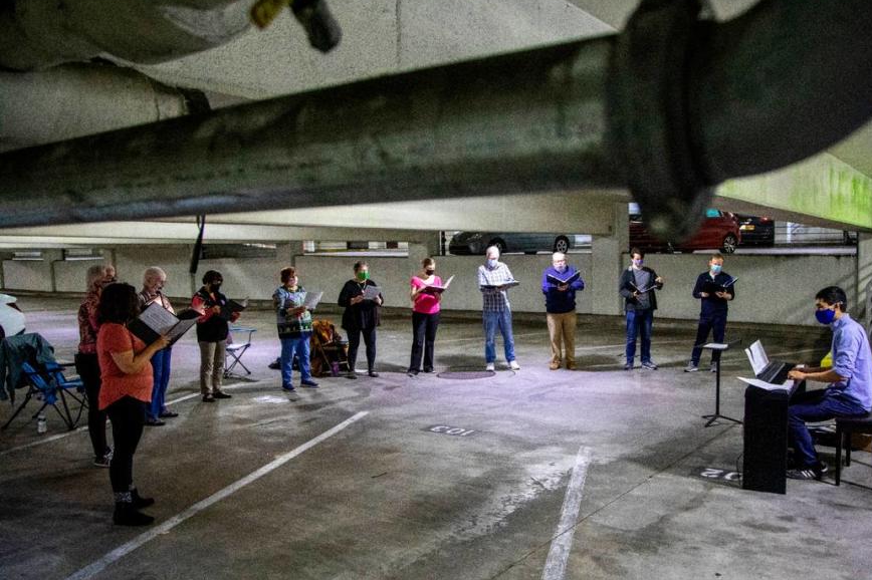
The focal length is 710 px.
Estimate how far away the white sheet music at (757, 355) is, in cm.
653.5
